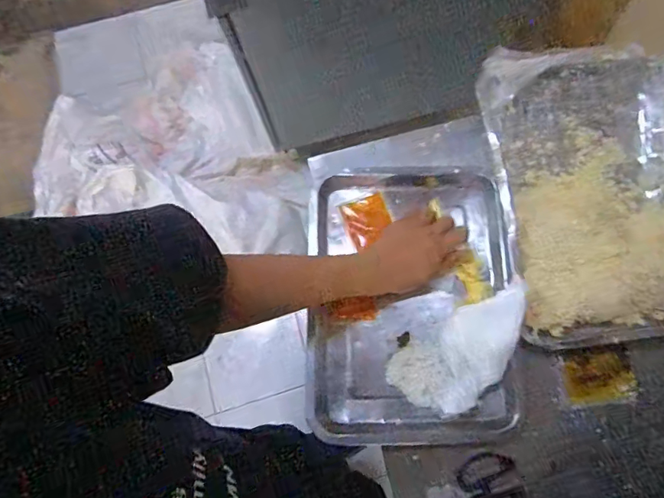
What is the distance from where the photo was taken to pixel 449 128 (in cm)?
67.3

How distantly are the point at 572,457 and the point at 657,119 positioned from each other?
46.6 centimetres

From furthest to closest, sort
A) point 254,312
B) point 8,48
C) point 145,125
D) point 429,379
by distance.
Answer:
point 8,48 > point 145,125 > point 429,379 > point 254,312

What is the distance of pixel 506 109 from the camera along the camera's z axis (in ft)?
2.099

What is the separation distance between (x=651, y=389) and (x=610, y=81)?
0.413 metres

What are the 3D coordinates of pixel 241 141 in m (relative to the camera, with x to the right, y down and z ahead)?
(-0.288, -0.347, 1.575)

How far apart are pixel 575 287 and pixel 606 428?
0.173 meters

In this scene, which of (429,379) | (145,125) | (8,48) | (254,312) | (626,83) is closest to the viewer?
(254,312)

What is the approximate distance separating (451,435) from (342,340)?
0.175 m

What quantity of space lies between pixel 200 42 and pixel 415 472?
1.590m

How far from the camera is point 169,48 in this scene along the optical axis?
5.723ft

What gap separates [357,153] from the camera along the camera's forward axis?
2.230ft

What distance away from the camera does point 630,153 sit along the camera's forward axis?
629 millimetres

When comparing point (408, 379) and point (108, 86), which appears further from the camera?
point (108, 86)

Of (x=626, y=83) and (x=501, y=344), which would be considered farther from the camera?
(x=626, y=83)

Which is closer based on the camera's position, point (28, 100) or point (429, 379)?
point (429, 379)

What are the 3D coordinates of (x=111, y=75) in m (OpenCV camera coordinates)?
(-0.785, -0.625, 1.788)

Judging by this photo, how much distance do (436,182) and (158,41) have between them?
4.886ft

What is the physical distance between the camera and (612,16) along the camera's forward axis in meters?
1.153

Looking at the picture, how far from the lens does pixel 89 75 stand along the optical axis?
1809 millimetres

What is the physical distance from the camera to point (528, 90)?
0.637 metres

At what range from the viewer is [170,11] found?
1.785 metres

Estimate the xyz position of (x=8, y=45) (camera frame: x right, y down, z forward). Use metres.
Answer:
(-1.301, -0.824, 2.049)
